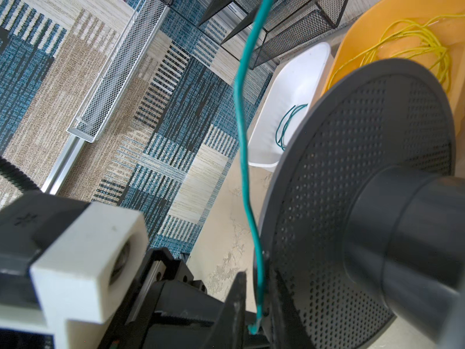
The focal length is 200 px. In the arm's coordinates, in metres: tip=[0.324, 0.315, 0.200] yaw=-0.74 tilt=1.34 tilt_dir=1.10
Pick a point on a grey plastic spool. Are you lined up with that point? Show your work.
Grey plastic spool: pixel (374, 151)
Where the gripper would land if lowered vertically: (308, 297)
Error right in the picture ≈ 0.067 m
Error up in the picture ≈ 0.059 m
Picture right, in the arm's axes = (cos(yaw), sin(yaw)) = (cos(-0.74), sin(-0.74)) = (0.738, -0.674)
Picture up, in the arm's axes = (-sin(yaw), cos(yaw)) = (0.674, 0.738)
Move = error right * picture right + error up * picture up = 0.067 * (0.738, -0.674) + 0.059 * (0.674, 0.738) = (0.089, -0.002) m
Goal = tip + move = (0.324, 0.315) + (0.089, -0.002) = (0.413, 0.313) m
Length of the move = sqrt(0.089^2 + (-0.002)^2) = 0.089 m
Lined up (within 0.02 m)? 0.089 >= 0.02, so no
